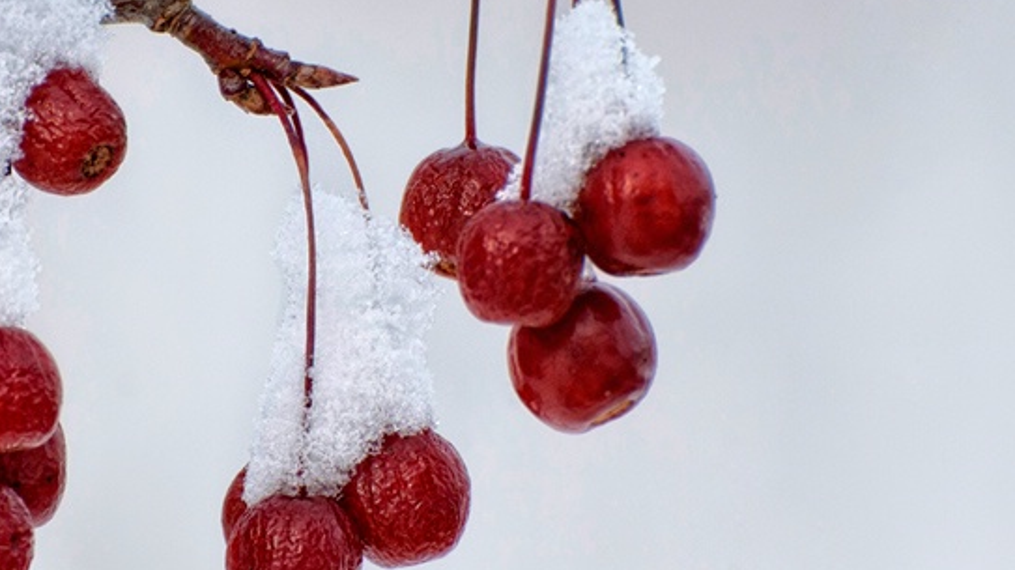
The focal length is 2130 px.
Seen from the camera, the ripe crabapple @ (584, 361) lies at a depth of 0.178 m.
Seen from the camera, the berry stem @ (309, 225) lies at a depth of 0.196 m.
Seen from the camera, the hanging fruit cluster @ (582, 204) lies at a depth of 0.178 m.
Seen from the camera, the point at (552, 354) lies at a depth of 0.179 m.
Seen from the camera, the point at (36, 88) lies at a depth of 0.195 m.
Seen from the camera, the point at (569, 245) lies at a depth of 0.175 m.
